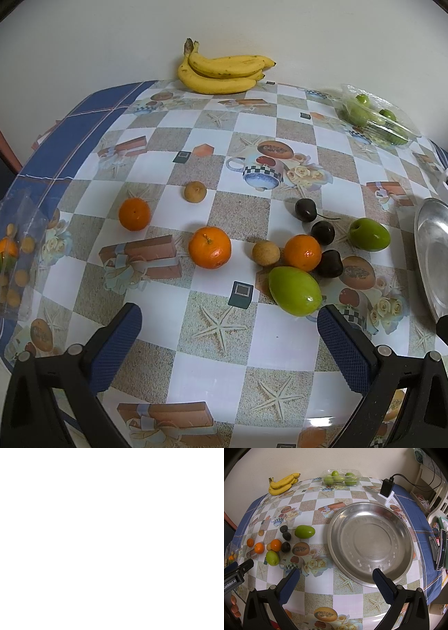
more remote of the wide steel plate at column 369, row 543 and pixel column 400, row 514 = pixel column 400, row 514
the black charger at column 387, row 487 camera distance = 0.216 m
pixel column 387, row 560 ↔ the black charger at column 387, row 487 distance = 0.249 m
